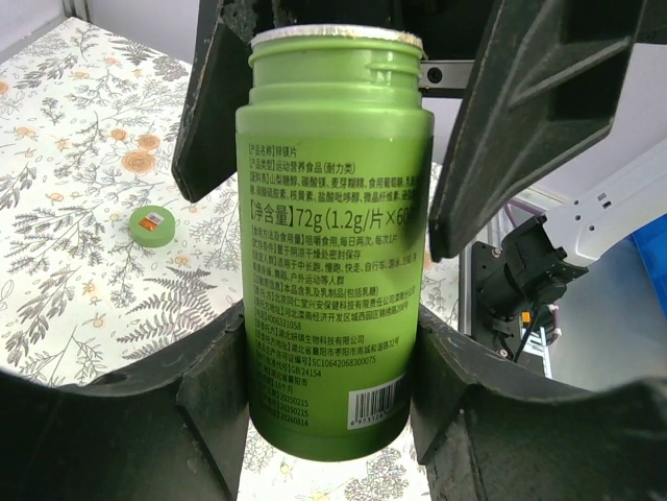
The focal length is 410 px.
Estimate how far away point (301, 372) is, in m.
0.098
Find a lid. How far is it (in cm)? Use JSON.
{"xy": [151, 221], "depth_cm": 46.6}
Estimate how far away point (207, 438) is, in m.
0.086
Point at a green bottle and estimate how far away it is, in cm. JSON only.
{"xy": [335, 129], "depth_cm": 8.1}
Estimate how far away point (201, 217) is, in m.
0.513
